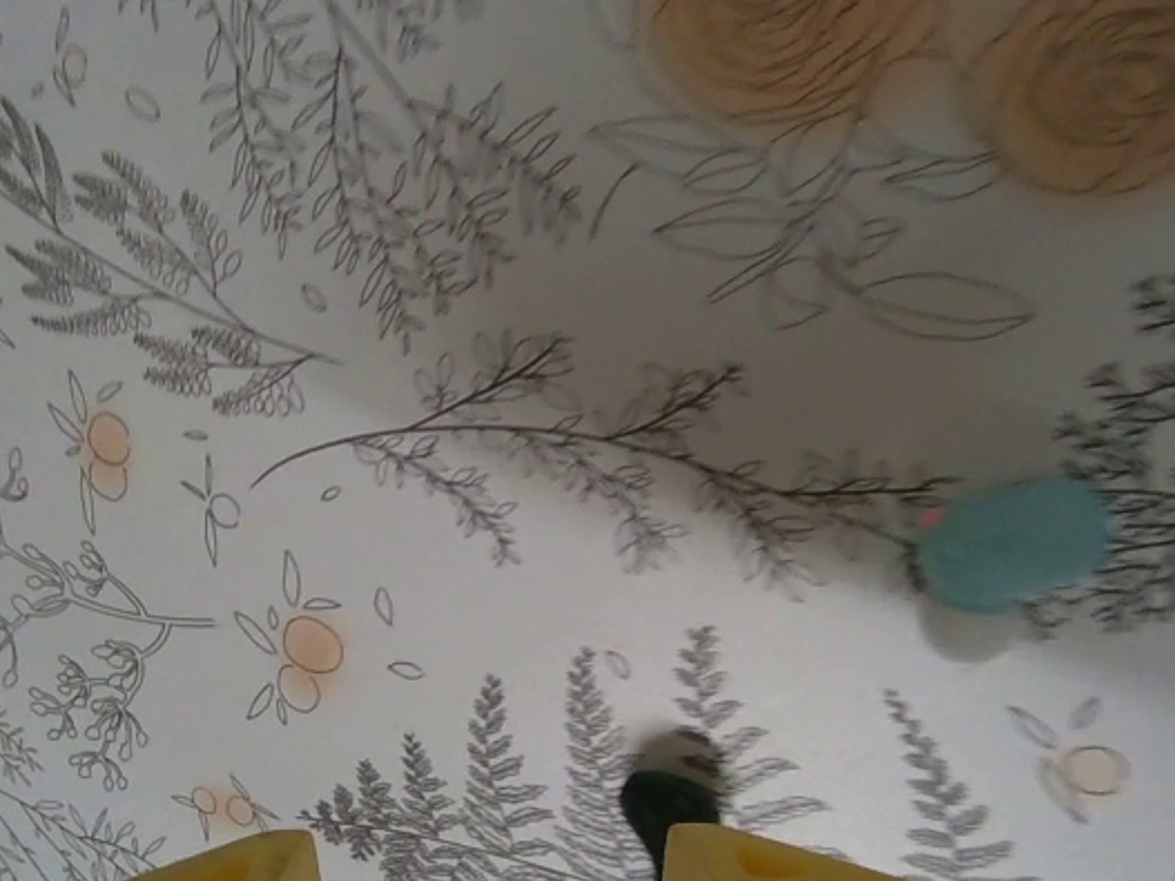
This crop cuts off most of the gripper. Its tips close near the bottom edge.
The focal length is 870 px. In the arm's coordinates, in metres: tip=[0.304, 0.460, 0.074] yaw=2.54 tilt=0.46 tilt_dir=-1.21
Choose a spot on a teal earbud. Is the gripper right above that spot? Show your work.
Teal earbud: pixel (1011, 543)
Where the gripper would land: (615, 691)
Error right in the image ~ 0.053 m
Error up in the image ~ 0.030 m
Image right, in the arm's axes = (cos(yaw), sin(yaw)) = (cos(2.54), sin(2.54)) = (-0.824, 0.566)
Image up, in the arm's axes = (-sin(yaw), cos(yaw)) = (-0.566, -0.824)
Move = error right * image right + error up * image up = 0.053 * (-0.824, 0.566) + 0.030 * (-0.566, -0.824) = (-0.061, 0.005) m
Goal = tip + move = (0.304, 0.460) + (-0.061, 0.005) = (0.243, 0.465) m
Length of the move = sqrt((-0.061)**2 + 0.005**2) = 0.061 m
Lined up (within 0.02 m)? 0.061 >= 0.02, so no
